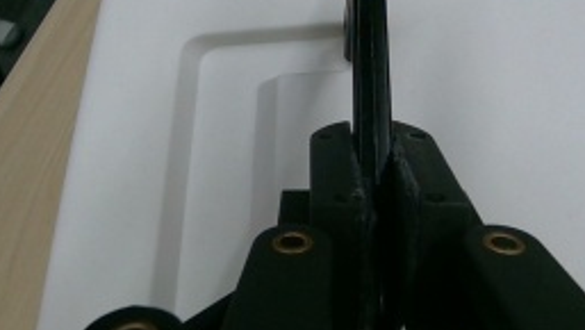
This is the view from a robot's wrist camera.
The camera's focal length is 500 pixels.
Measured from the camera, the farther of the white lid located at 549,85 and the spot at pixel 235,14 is the spot at pixel 235,14.
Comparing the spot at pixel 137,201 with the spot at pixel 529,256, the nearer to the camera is the spot at pixel 529,256.
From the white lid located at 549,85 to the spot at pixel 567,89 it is 4 mm.
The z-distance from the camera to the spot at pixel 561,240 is 105 mm.
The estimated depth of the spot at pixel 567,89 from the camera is 118 mm.
